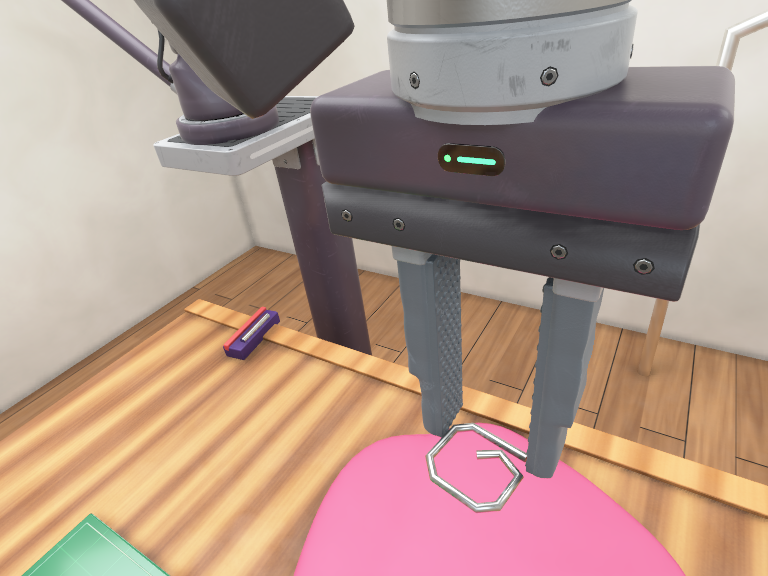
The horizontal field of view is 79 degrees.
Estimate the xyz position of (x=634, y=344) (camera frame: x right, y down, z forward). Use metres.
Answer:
(0.848, 0.191, 1.587)

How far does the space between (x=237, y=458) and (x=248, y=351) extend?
16.1cm

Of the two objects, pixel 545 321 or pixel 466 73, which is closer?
pixel 466 73

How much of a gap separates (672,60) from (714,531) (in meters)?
1.222

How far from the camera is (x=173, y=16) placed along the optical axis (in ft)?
0.205

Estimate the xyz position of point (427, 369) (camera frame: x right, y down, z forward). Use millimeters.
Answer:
(19, 35, 199)

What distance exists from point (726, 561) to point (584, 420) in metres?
1.073

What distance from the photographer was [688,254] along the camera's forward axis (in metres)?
0.111

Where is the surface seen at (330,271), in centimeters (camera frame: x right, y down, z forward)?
(-9.3, -2.9, 81.3)

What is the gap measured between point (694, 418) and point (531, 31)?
1.539m

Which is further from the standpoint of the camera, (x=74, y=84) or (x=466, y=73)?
(x=74, y=84)

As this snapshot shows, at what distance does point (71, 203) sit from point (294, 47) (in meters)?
2.010

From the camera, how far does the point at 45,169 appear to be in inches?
63.82

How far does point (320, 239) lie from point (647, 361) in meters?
1.163

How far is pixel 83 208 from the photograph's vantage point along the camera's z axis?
175.2 centimetres

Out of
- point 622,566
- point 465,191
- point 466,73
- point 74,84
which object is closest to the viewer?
point 466,73

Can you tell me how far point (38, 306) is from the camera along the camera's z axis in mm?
1691

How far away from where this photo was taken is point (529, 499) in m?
0.381

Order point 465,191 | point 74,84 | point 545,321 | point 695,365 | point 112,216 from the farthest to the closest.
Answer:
point 112,216
point 74,84
point 695,365
point 545,321
point 465,191

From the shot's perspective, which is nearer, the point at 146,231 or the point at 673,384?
the point at 673,384

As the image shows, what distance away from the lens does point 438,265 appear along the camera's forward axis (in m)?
0.171

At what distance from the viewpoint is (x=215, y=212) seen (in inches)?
89.22

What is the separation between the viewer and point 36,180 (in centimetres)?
160.5
